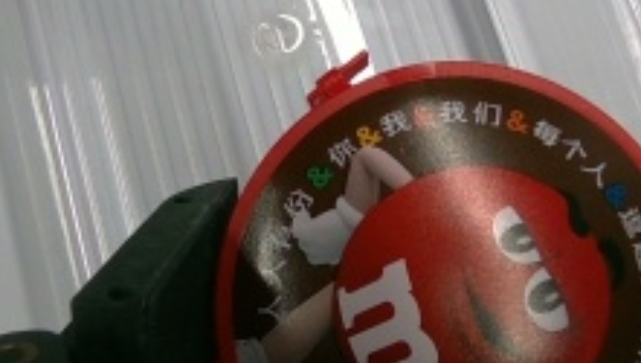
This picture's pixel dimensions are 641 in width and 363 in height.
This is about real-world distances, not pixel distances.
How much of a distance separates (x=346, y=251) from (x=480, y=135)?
0.024 metres

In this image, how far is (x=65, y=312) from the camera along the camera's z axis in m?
0.197

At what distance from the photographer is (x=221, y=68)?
212 mm

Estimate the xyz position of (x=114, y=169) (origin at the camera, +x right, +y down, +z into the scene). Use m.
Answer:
(-0.063, -0.004, 0.205)

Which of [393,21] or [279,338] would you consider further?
[393,21]

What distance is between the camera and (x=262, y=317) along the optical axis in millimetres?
84

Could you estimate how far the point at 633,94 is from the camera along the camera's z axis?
0.210 meters

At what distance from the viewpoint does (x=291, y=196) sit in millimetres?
85

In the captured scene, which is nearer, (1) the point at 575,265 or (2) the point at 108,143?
(1) the point at 575,265

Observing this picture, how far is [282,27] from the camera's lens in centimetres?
21.5

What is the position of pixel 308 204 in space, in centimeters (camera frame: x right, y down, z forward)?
(-0.1, 0.3, 8.4)

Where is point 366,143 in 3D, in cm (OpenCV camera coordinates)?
(0.6, -0.5, 8.4)

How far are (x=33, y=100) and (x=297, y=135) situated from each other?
0.154m

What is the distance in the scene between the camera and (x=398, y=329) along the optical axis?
0.267 ft

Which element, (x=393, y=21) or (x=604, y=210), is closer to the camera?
(x=604, y=210)

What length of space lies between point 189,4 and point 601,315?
177 mm

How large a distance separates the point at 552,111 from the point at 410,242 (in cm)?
2.6

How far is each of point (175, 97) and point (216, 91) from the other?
0.013m

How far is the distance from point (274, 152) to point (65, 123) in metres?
0.144

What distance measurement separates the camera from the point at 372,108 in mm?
84

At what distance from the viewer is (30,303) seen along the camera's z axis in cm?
19.8
